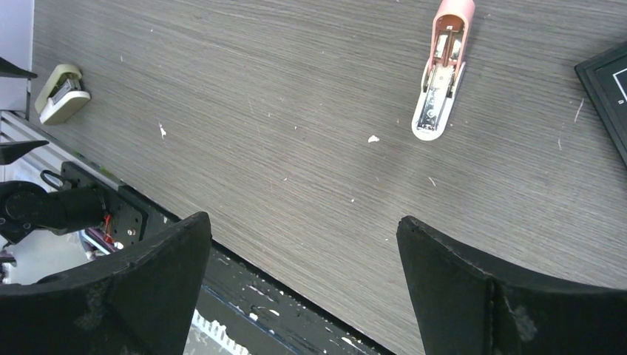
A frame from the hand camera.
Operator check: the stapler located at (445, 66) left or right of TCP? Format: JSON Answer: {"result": "right"}
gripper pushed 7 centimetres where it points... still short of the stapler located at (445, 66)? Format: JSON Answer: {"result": true}
